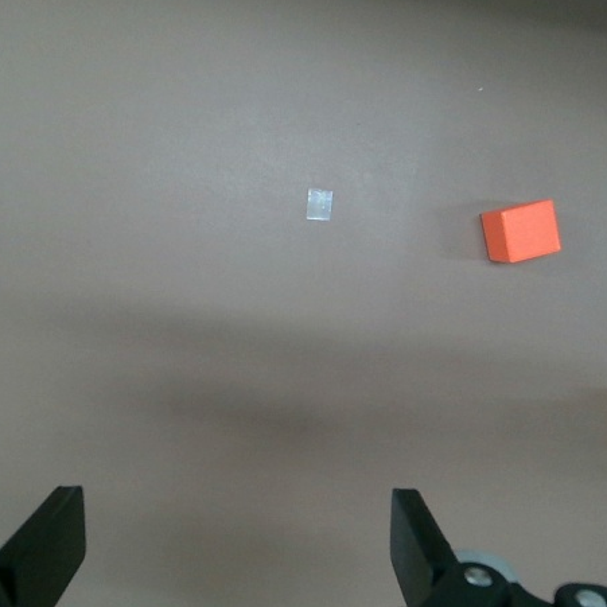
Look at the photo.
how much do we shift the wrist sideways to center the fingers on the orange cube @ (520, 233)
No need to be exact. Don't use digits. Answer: right by twenty-four centimetres
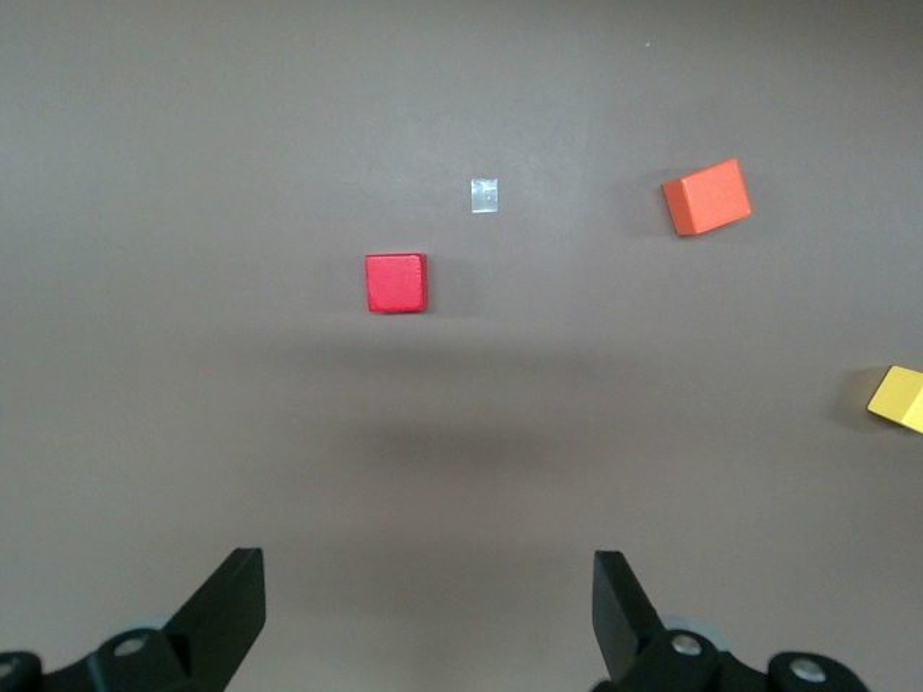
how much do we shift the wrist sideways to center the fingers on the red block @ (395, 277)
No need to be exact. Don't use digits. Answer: left by five centimetres
